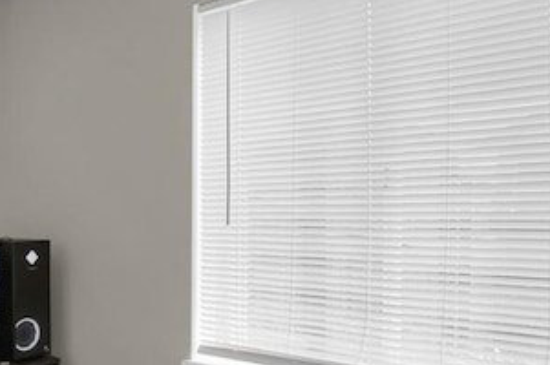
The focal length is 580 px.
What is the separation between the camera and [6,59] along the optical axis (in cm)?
288

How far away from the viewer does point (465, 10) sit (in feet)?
5.63

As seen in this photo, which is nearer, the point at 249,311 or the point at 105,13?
the point at 249,311

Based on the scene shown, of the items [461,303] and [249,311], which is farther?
[249,311]

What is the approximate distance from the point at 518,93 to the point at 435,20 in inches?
12.4

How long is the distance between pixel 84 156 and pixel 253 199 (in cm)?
89

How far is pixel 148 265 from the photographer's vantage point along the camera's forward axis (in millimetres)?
2219

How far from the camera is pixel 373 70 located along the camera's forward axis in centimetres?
184

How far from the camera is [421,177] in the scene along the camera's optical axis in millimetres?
1727

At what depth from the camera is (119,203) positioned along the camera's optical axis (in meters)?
2.34

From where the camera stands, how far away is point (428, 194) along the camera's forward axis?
5.62ft

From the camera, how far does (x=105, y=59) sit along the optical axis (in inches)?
96.3

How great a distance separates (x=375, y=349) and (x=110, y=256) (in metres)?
1.17

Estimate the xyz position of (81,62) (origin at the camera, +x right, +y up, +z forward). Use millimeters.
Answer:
(-856, 521, 2531)

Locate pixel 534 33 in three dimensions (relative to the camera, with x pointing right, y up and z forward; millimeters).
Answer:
(641, 363, 1616)

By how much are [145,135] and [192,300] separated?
2.24 feet

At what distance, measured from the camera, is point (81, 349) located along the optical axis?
7.86ft

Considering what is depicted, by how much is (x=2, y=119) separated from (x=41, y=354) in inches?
49.2

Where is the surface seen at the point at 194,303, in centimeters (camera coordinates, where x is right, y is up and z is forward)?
(-30, -46, 210)

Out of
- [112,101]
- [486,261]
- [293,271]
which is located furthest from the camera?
[112,101]

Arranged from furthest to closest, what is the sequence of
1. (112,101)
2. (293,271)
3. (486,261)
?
(112,101) → (293,271) → (486,261)

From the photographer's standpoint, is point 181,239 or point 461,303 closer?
point 461,303

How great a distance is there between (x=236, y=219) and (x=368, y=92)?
62cm
